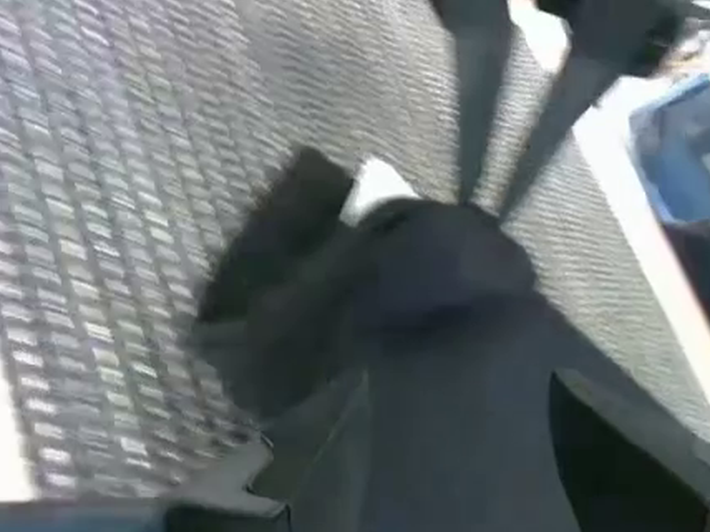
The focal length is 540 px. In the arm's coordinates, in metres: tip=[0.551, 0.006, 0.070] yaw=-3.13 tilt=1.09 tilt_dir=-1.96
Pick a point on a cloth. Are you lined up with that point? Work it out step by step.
Cloth: pixel (440, 325)
Spot straight below the gripper: (330, 459)
Gap right in the image ≈ 0.032 m
Gap up in the image ≈ 0.050 m
Image right, in the arm's axes = (cos(yaw), sin(yaw)) = (cos(-3.13), sin(-3.13)) = (-1.000, -0.012)
Image up, in the arm's axes = (-sin(yaw), cos(yaw)) = (0.012, -1.000)
Move = gap right × image right + gap up × image up = 0.032 × (-1.000, -0.012) + 0.050 × (0.012, -1.000) = (-0.031, -0.050) m
Target = tip + move = (0.551, 0.006) + (-0.031, -0.050) = (0.520, -0.044) m
Distance to move = √((-0.031)² + (-0.050)²) = 0.059 m
Lined up (within 0.02 m)? 0.059 ≥ 0.02, so no
